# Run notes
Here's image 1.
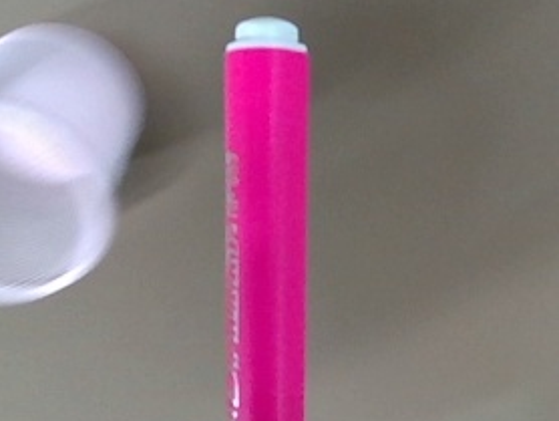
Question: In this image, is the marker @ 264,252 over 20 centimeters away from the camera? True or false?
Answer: false

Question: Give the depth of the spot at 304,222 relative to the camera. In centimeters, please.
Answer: around 13.8 centimeters

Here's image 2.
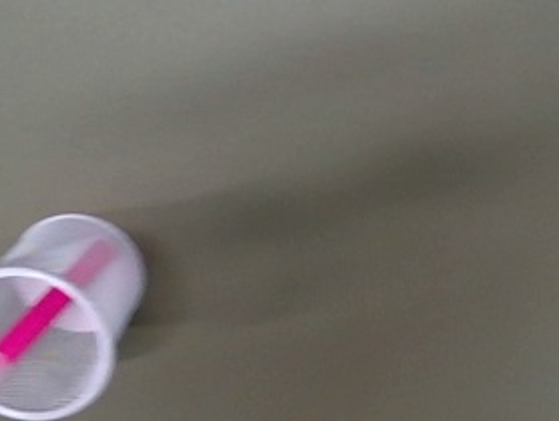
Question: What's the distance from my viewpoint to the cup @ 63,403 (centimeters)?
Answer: around 43.0 centimeters

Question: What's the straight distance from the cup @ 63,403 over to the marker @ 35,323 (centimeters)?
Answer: around 4.7 centimeters

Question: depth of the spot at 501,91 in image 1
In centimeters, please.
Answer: around 37.9 centimeters

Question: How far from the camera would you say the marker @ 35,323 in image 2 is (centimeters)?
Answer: around 44.0 centimeters

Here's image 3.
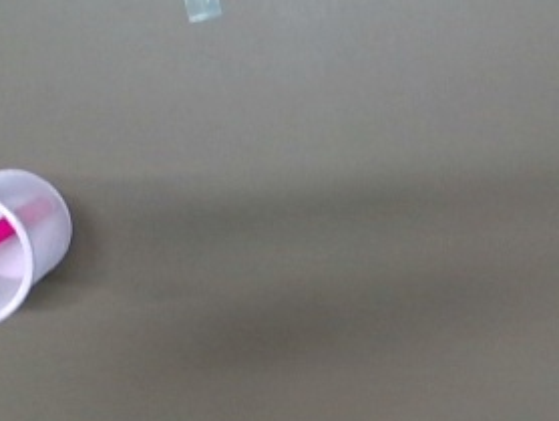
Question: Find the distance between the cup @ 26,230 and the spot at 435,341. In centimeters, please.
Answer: around 30.3 centimeters

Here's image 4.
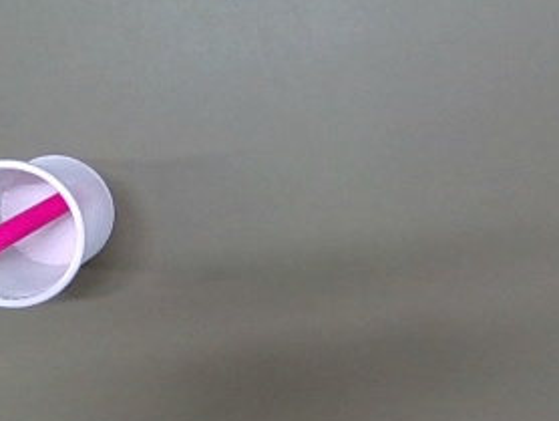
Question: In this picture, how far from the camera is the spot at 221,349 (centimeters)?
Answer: around 58.3 centimeters

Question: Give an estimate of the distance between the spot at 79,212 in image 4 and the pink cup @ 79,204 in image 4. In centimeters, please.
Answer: around 2.2 centimeters

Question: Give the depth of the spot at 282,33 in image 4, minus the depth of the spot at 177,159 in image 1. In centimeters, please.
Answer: 14.1 centimeters

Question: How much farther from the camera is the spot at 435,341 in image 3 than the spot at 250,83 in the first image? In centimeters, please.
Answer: 45.4 centimeters

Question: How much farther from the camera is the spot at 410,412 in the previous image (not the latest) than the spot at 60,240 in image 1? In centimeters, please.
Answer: 24.9 centimeters

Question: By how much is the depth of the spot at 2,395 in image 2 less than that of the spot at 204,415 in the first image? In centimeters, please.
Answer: 7.1 centimeters

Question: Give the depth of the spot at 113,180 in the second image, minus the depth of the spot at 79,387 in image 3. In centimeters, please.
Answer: -12.2 centimeters

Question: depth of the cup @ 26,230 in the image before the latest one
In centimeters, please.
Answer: around 48.7 centimeters

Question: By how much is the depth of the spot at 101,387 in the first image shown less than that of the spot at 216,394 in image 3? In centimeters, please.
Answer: 10.5 centimeters

